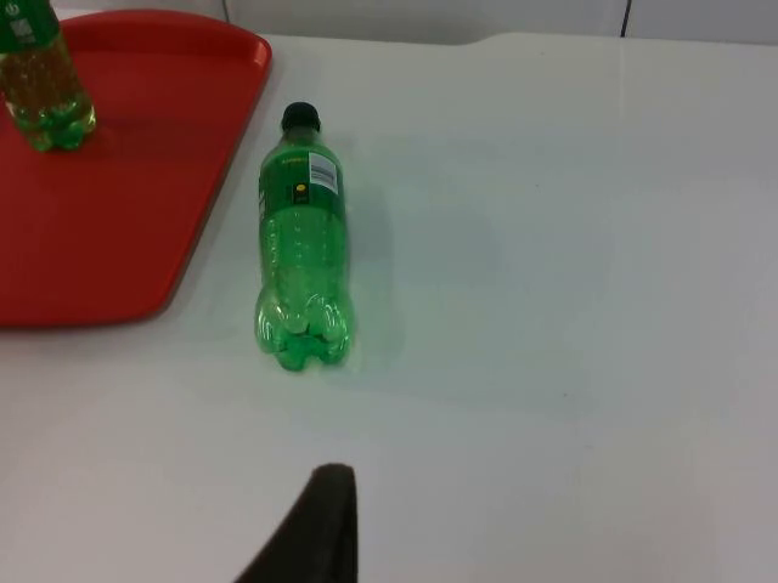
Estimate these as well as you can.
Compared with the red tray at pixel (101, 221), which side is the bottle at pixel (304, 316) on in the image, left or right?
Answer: right
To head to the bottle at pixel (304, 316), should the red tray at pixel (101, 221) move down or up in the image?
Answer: down
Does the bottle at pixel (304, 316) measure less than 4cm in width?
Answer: no
